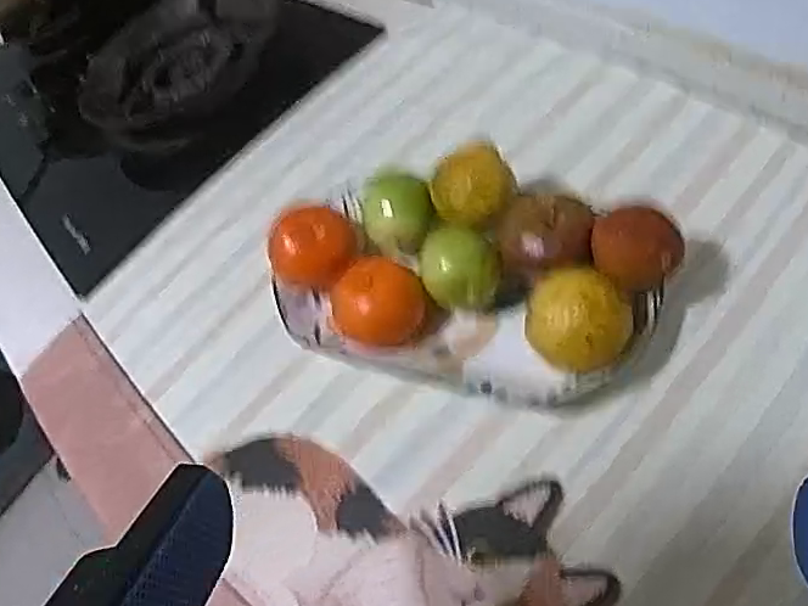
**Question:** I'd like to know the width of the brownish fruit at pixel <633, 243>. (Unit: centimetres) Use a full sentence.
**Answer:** The estimated width of the brownish fruit at pixel <633, 243> is 5.2 cm.

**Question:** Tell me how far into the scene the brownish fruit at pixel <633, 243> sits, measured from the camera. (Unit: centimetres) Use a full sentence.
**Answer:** Seen from the camera, the brownish fruit at pixel <633, 243> lies at a depth of 43.3 cm.

